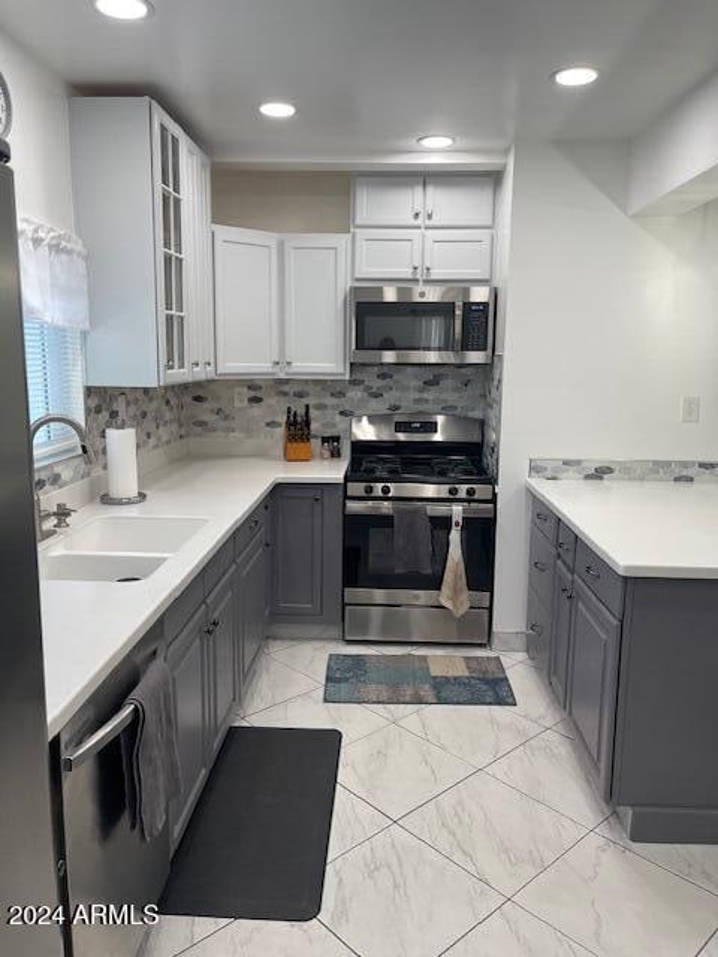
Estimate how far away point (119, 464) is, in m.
2.807
